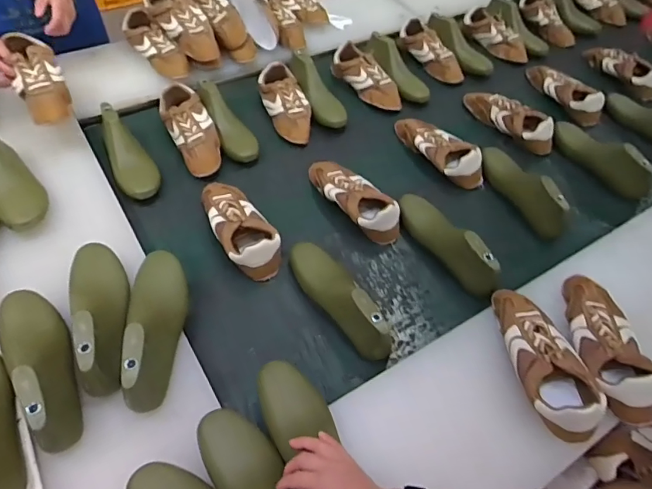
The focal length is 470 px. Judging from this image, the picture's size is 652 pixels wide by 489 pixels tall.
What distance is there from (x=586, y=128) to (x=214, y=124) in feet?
3.12

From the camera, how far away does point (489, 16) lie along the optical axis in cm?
141.0

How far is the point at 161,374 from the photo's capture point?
0.67 m

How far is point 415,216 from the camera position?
929 millimetres

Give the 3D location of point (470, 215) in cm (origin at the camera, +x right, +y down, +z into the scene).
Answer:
(32.5, -6.5, 105.3)

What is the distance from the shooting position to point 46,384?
0.62 meters

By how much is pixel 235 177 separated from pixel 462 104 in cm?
64.2

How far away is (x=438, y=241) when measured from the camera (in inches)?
34.98

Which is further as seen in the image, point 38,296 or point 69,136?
point 69,136

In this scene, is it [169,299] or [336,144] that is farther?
[336,144]

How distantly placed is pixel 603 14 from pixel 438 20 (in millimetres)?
759

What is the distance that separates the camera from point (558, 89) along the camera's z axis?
126.4 cm

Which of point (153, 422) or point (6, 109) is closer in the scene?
point (153, 422)

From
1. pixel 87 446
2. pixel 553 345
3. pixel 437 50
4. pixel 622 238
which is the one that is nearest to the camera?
pixel 87 446

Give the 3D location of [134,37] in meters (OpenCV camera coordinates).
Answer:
(-0.468, -0.504, 1.144)

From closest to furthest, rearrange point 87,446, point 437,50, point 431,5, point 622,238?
point 87,446
point 622,238
point 437,50
point 431,5

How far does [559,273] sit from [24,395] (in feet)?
3.25

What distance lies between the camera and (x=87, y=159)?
0.97 m

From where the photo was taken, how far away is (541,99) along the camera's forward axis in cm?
129.4

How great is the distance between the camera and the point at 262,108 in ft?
3.75

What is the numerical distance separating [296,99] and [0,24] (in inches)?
27.42

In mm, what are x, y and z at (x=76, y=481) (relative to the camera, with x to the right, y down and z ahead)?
(-318, 302, 598)

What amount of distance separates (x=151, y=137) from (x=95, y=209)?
0.850ft
